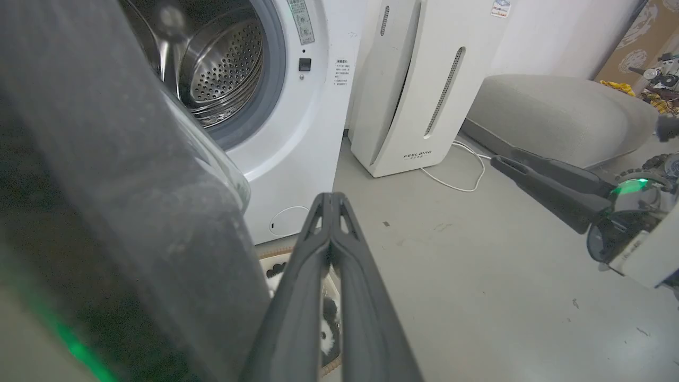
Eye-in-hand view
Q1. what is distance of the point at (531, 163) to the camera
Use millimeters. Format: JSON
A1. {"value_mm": 254}

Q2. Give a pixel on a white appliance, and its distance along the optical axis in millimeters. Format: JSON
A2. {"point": [414, 106], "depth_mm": 844}

